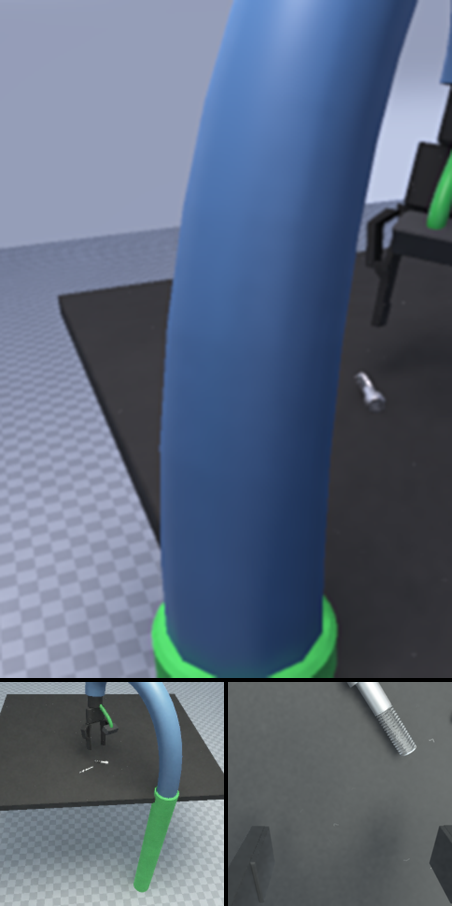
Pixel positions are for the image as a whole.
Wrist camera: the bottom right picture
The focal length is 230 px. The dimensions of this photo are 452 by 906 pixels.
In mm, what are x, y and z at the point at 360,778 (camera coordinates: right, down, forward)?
(12, -9, 138)

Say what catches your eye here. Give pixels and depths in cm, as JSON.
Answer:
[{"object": "bolt", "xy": [386, 715], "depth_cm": 11.9}]

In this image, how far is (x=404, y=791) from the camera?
5.76 inches

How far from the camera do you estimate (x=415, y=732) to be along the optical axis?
137 millimetres

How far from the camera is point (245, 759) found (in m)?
0.121

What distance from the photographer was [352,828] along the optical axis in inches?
5.74

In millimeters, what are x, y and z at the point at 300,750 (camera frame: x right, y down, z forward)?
(-22, -25, 126)

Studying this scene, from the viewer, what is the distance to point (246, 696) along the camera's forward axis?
0.372 feet

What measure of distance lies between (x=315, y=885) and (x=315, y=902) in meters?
0.014

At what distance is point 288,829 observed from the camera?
137mm

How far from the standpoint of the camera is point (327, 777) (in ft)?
0.438

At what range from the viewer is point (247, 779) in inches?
4.90
